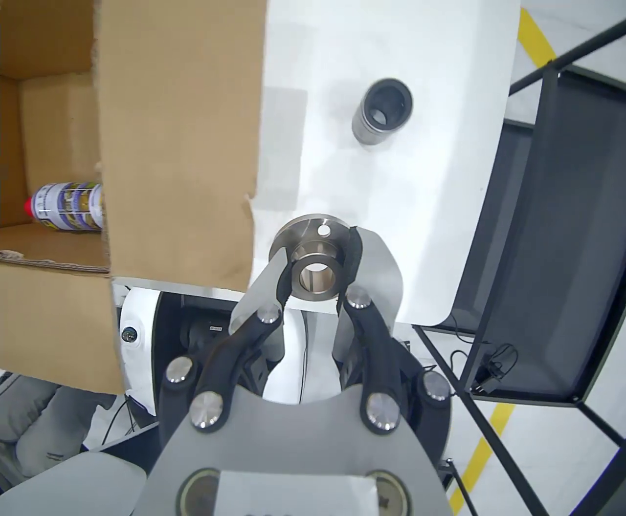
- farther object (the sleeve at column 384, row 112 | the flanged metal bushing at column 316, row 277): The sleeve.
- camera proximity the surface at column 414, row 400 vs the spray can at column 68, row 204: The surface at column 414, row 400.
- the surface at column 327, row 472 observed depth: 1.9 inches.
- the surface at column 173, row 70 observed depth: 5.7 inches.
